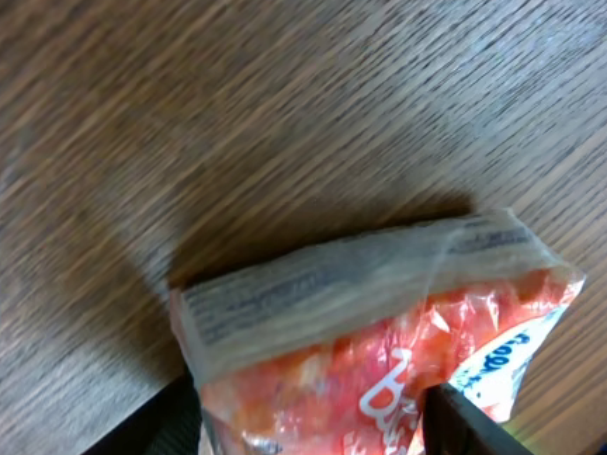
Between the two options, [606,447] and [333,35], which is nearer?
[333,35]

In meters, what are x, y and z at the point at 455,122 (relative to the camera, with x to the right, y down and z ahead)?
(0.030, -0.021, 0.089)

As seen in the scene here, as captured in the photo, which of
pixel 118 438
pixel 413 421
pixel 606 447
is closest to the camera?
pixel 118 438

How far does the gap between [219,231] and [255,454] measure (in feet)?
0.126

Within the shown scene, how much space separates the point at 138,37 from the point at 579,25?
8.3cm

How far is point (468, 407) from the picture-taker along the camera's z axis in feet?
0.248

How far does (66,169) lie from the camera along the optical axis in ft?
0.220

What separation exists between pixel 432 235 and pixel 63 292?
0.225ft

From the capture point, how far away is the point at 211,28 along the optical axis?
64 millimetres

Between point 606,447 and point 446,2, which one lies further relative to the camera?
point 606,447

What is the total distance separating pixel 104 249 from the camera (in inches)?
2.98

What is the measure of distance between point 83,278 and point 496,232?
0.079 meters

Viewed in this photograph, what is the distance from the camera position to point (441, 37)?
79 millimetres

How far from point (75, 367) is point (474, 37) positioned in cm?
9.5

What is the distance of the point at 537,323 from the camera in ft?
0.293

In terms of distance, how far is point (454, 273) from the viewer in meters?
0.085

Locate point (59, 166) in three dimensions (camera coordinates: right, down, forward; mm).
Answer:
(-35, -9, 67)

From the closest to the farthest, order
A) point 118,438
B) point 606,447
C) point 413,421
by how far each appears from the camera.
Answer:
point 118,438 < point 413,421 < point 606,447

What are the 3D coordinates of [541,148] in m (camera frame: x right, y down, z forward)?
(0.054, -0.018, 0.102)

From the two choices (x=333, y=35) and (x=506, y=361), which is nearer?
(x=333, y=35)

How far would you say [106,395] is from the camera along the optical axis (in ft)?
0.302

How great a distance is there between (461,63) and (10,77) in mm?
72

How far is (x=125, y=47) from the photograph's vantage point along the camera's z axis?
0.062 m
